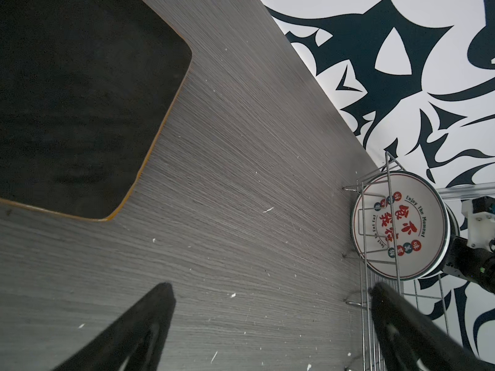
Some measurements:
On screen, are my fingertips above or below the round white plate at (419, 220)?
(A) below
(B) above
A

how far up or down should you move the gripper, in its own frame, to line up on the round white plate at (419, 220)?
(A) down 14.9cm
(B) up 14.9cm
A

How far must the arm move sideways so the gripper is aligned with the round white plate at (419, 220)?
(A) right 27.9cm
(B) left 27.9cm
A

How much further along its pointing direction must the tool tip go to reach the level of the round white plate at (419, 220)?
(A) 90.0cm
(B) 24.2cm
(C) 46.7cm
B

